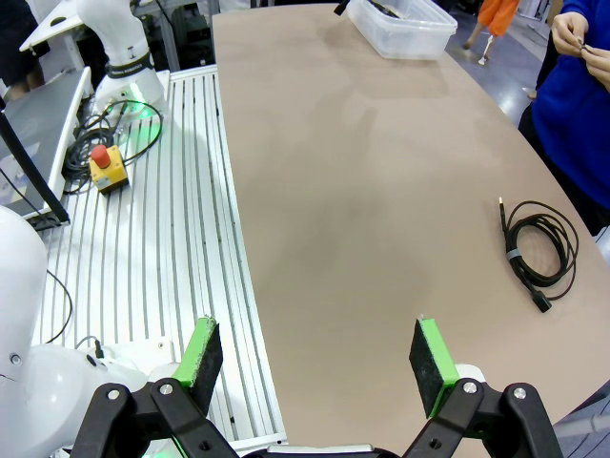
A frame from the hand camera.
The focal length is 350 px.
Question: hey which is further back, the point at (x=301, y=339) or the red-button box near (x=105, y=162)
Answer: The red-button box near (x=105, y=162).

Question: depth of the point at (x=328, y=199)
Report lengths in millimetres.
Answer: Around 497 millimetres.

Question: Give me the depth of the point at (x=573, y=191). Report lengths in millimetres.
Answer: Around 672 millimetres.

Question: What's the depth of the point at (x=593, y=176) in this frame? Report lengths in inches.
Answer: Around 23.4 inches.

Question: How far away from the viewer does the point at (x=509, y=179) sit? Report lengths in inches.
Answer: Around 21.2 inches.

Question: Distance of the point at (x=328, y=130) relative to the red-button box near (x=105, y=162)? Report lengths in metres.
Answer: Around 0.467 metres.

